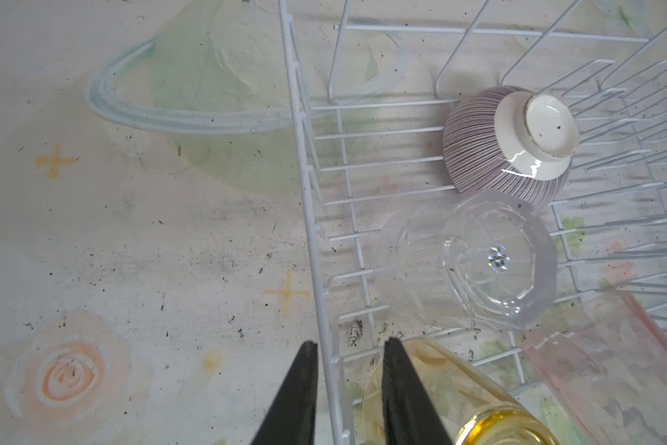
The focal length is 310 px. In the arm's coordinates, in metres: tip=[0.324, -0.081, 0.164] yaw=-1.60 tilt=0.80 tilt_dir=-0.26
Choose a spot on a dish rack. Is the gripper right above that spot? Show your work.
Dish rack: pixel (639, 225)
Going straight down, the gripper lands at: (302, 318)
Gap right in the picture ≈ 0.362 m
Gap up in the picture ≈ 0.077 m
Picture right, in the arm's axes = (cos(yaw), sin(yaw)) = (cos(-1.60), sin(-1.60)) = (-0.029, -1.000)
Picture up, in the arm's axes = (-sin(yaw), cos(yaw)) = (1.000, -0.029)
Move = gap right × picture right + gap up × picture up = 0.362 × (-0.029, -1.000) + 0.077 × (1.000, -0.029) = (0.067, -0.364) m
New position = tip + move = (0.324, -0.081) + (0.067, -0.364) = (0.391, -0.445) m
Length of the move = √(0.067² + (-0.364)²) = 0.370 m
Lined up (within 0.02 m)? 0.370 ≥ 0.02, so no
